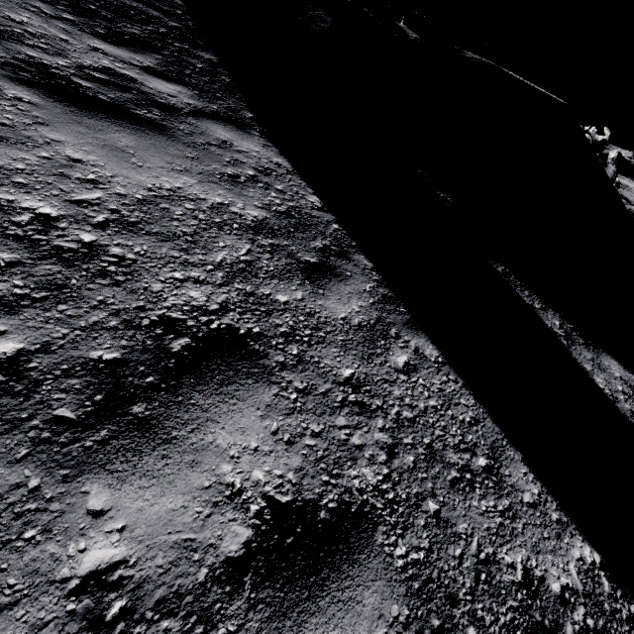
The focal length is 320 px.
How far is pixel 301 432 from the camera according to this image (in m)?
1.73

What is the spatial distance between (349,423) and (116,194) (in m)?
2.32

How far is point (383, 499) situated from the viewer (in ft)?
5.50

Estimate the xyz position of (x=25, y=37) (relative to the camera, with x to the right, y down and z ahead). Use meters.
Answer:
(-3.21, -3.08, 3.49)

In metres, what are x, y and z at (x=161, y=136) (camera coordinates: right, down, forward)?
(-1.60, -1.86, 3.26)

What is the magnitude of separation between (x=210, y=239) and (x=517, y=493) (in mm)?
2834

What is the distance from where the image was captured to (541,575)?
1.79 metres

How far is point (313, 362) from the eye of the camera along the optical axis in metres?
2.10

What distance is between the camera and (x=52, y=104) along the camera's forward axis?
9.20 feet

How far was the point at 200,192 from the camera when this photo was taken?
284cm

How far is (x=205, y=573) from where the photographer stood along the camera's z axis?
119cm

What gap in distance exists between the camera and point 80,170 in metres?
2.35

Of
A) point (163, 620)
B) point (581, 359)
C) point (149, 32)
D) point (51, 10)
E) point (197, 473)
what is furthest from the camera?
point (149, 32)

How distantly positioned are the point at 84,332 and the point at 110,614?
1156mm

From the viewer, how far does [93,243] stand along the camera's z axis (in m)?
1.97

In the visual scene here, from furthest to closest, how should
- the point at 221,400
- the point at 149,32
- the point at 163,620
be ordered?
1. the point at 149,32
2. the point at 221,400
3. the point at 163,620

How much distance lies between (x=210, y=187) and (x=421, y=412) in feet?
8.75

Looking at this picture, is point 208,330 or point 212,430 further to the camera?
point 208,330

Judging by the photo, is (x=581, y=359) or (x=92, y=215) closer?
(x=92, y=215)

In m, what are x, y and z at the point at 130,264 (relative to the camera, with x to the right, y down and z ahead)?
(-1.17, -0.33, 1.98)

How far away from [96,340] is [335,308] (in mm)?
1606

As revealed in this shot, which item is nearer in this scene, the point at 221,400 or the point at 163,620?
the point at 163,620

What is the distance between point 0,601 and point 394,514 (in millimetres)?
1533
